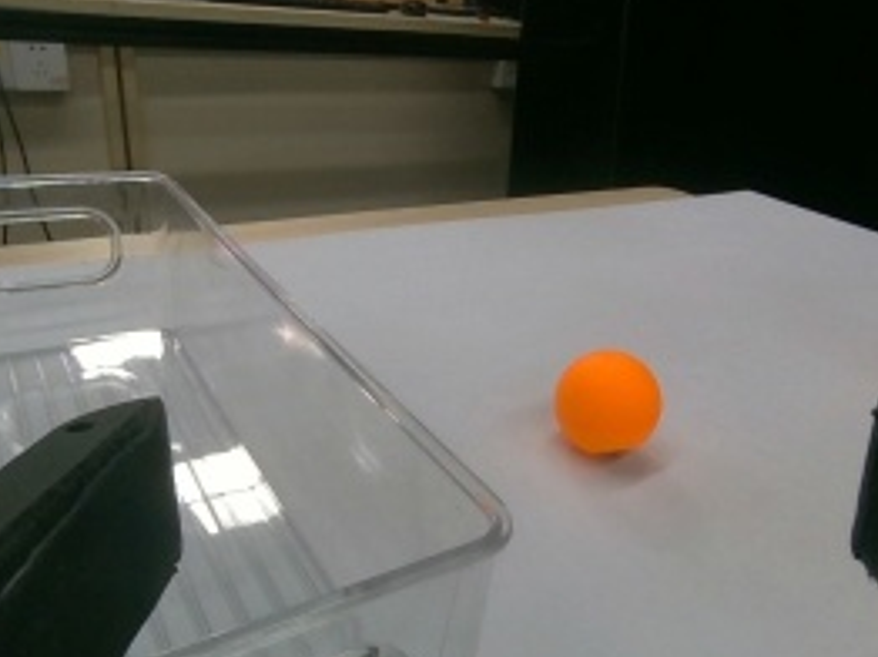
Width-wise, the orange ball at pixel (x=608, y=387) comes in at 4 centimeters.
